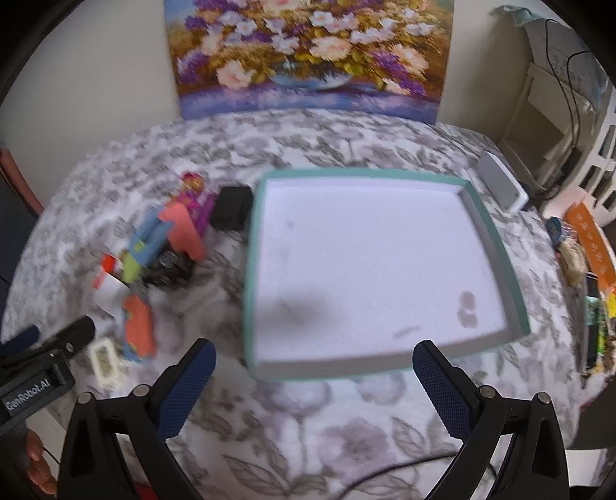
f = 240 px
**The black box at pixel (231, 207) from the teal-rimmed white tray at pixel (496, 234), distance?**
0.328 m.

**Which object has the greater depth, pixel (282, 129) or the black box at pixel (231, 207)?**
Pixel (282, 129).

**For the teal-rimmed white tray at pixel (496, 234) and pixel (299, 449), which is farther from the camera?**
The teal-rimmed white tray at pixel (496, 234).

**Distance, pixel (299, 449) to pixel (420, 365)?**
0.142 m.

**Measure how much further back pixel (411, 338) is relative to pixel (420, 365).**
0.111 m.

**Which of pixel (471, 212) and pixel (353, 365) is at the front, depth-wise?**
Pixel (353, 365).

